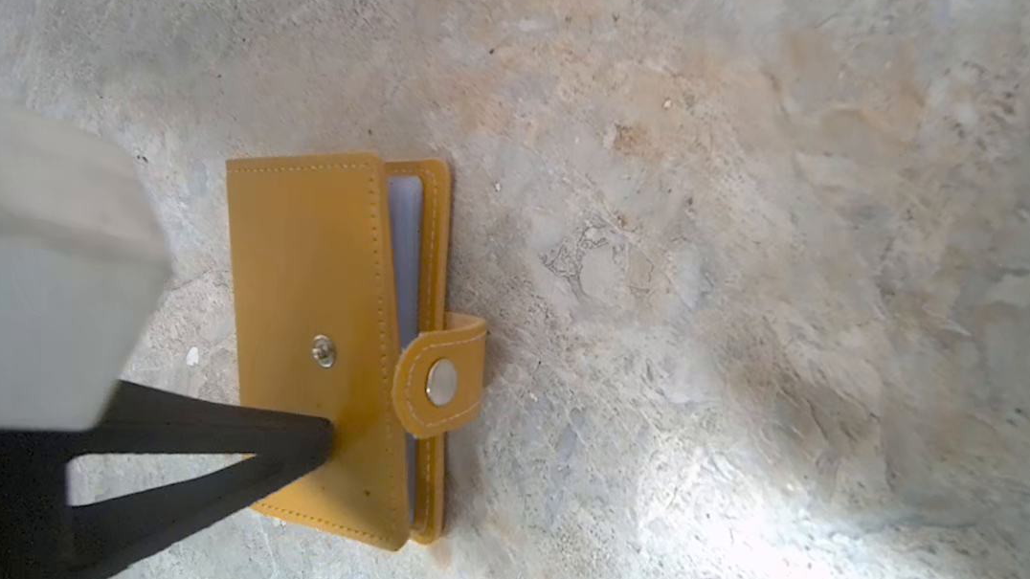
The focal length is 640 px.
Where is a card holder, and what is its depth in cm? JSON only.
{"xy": [326, 364], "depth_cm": 18.9}
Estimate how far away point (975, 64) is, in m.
0.123
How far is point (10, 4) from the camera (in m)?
0.352
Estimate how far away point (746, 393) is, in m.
0.146
